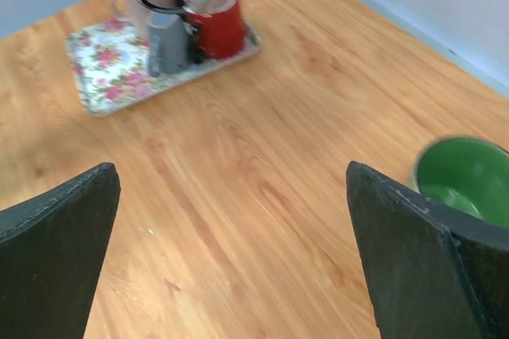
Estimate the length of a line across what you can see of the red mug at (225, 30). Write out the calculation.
Real size: about 7.7 cm
Edges: (197, 40), (243, 24)
Apparent size = sqrt((243 - 197)^2 + (40 - 24)^2) = 49 px
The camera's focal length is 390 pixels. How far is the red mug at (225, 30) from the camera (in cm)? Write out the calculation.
Distance = focal length * real size / apparent size = 390 * 7.7 / 49 = 61.3 cm
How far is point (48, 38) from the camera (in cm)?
71.6
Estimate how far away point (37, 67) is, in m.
0.67
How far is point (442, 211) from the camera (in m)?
0.10
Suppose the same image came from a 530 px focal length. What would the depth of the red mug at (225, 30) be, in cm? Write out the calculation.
Distance = focal length * real size / apparent size = 530 * 7.7 / 49 = 83.3 cm
